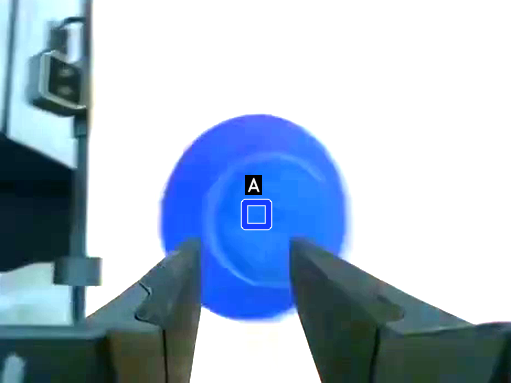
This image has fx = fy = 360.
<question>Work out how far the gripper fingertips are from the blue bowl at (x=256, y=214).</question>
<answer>About 135 mm</answer>
